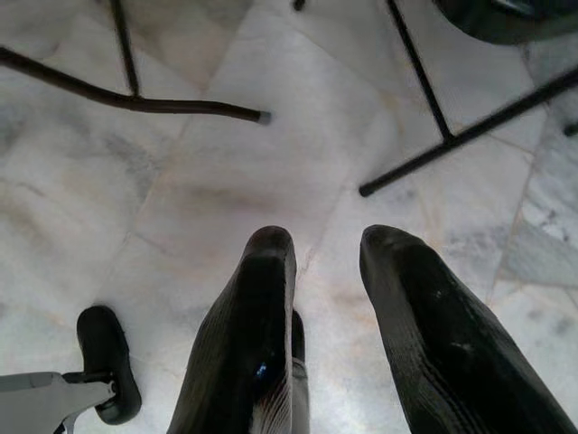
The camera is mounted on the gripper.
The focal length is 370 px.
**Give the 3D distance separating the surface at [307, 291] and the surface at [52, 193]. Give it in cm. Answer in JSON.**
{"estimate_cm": 50.7}

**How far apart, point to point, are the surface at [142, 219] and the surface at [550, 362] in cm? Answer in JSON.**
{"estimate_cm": 77.4}

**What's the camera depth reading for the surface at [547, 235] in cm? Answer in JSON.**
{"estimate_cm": 68.3}

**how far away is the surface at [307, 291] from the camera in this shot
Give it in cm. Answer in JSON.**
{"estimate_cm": 65.1}

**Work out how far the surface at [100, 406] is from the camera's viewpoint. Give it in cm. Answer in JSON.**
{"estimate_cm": 59.5}

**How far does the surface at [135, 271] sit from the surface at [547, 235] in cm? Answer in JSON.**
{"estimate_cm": 76.1}

